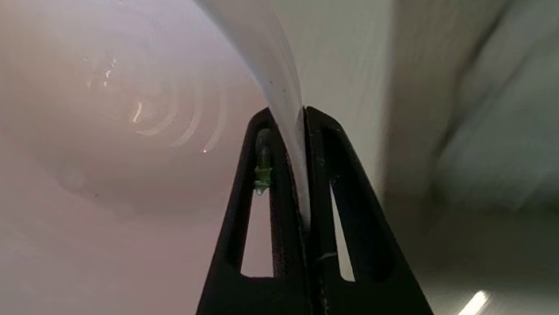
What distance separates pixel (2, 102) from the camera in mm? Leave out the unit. 165
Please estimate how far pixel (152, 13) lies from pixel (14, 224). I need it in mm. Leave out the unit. 85
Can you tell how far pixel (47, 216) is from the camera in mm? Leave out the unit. 173
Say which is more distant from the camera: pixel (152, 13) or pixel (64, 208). pixel (64, 208)
